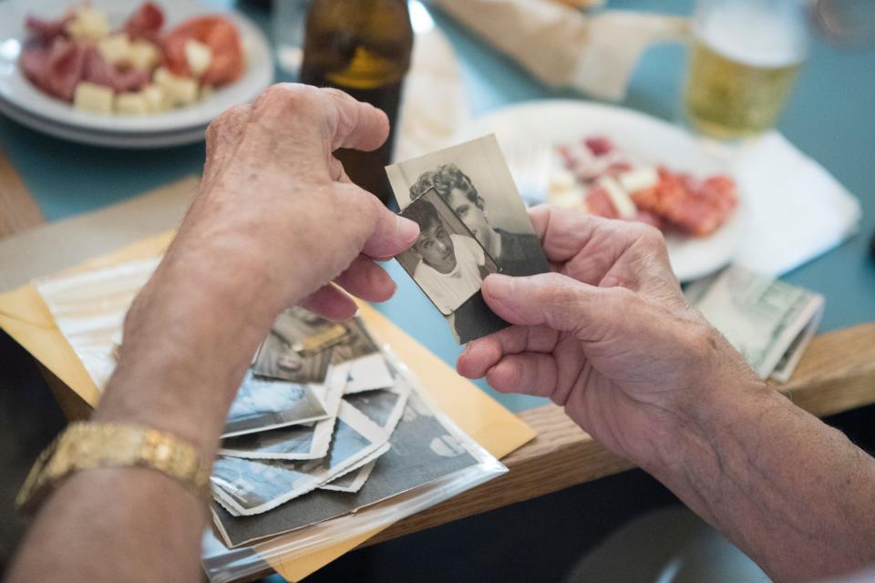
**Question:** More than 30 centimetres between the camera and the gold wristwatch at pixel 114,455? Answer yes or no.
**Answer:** yes

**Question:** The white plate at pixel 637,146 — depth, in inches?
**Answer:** 35.9 inches

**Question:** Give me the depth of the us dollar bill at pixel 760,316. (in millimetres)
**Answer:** 781 millimetres

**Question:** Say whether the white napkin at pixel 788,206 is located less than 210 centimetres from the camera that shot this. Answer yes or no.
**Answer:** yes

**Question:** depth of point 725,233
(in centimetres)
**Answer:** 83.0 centimetres

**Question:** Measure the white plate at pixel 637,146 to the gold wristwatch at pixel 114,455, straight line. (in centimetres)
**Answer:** 51.1 centimetres

